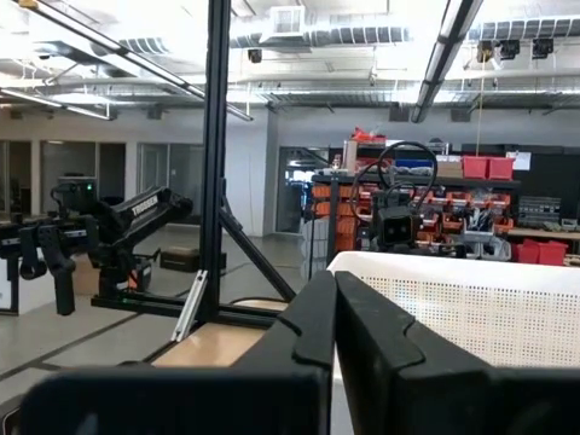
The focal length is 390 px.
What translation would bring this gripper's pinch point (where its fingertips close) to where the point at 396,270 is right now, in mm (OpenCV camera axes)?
(99, 35, 294)

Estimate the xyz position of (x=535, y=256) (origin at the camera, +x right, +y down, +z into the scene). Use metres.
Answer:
(1.301, 0.208, 2.041)

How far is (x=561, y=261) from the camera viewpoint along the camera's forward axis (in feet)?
6.610

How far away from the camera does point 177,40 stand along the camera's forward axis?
3.752 meters

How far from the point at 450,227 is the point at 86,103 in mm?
4505

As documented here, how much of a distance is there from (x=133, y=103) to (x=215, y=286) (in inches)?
179.55

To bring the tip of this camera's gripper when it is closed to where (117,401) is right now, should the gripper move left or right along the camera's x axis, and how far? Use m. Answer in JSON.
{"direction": "left", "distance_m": 0.027}

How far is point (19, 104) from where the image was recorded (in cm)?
481.5

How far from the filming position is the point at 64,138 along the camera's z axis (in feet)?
15.911

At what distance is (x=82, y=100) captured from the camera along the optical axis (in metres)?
4.741

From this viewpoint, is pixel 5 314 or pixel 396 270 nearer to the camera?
pixel 396 270

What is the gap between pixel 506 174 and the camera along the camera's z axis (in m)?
2.061

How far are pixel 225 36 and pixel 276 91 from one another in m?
4.049

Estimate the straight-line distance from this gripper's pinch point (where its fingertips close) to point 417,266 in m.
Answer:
0.314

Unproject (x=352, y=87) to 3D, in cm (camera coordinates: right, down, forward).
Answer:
(71.4, -148.7, 447.5)

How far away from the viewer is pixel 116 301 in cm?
85.2

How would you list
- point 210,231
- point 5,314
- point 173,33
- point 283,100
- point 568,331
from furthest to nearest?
1. point 283,100
2. point 173,33
3. point 5,314
4. point 210,231
5. point 568,331

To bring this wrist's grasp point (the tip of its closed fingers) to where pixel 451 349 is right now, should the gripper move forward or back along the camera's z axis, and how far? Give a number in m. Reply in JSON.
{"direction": "back", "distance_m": 0.047}

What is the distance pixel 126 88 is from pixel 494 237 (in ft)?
14.344

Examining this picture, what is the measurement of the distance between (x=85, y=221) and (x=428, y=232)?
75.98 inches

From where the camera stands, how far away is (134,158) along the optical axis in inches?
188.31

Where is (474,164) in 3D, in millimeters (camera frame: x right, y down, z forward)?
(993, -283, 2091)

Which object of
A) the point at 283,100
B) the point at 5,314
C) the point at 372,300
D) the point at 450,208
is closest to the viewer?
the point at 372,300

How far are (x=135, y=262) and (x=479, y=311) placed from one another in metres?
0.734

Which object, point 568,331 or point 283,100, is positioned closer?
point 568,331

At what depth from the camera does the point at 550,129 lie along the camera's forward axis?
4.121 metres

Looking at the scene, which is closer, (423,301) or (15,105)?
(423,301)
